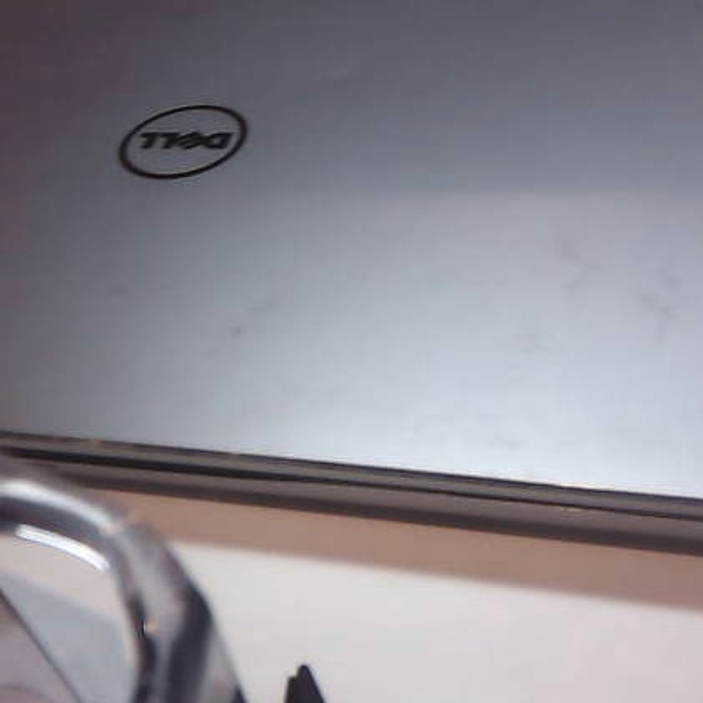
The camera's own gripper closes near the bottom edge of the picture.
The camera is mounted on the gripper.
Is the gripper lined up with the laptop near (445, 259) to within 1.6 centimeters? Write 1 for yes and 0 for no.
0
